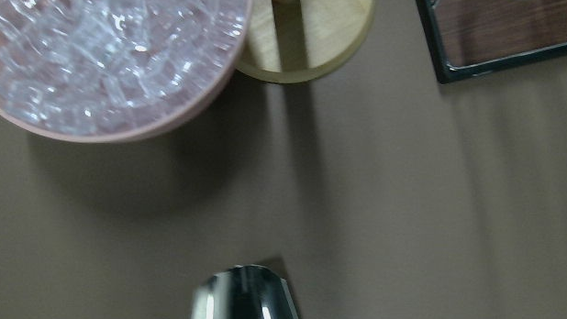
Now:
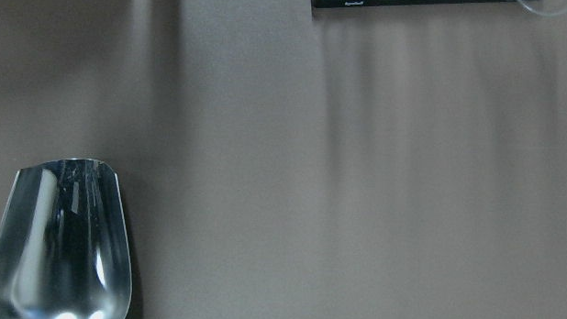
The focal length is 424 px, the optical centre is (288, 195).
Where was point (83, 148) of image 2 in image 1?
[243, 257]
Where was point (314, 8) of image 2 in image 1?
[440, 85]
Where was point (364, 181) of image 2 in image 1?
[520, 248]
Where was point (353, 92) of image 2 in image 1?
[493, 159]
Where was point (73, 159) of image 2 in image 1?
[238, 268]
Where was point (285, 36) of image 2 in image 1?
[416, 116]
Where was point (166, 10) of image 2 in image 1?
[300, 113]
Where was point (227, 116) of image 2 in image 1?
[371, 204]
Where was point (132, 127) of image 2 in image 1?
[285, 228]
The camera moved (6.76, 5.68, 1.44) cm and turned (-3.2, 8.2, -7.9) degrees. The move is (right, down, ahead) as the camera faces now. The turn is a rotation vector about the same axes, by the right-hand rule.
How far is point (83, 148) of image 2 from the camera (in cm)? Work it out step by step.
Match in image 1: (243, 257)
Lens distortion: small
With the camera's turn undone = (243, 257) rotated by (3.2, -8.2, 7.9) degrees = (174, 223)
Disparity in x = 174 - 83 = 91 px
Pixels from centre = 174 - 288 = -114 px
Depth = (focal length * move right - pixels from centre * move ahead) / disparity = (424 * 6.76 - (-114) * 1.44) / 91 = (2866.24 - (-164.16)) / 91 = 3030.4 / 91 = 33.3 cm
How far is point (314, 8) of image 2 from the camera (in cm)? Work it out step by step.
Match in image 1: (440, 85)
Lens distortion: small
With the camera's turn undone = (440, 85) rotated by (3.2, -8.2, 7.9) degrees = (391, 82)
Disparity in x = 391 - 314 = 77 px
Pixels from centre = 391 - 288 = 103 px
Depth = (focal length * move right - pixels from centre * move ahead) / disparity = (424 * 6.76 - 103 * 1.44) / 77 = (2866.24 - 148.32) / 77 = 2717.92 / 77 = 35.3 cm
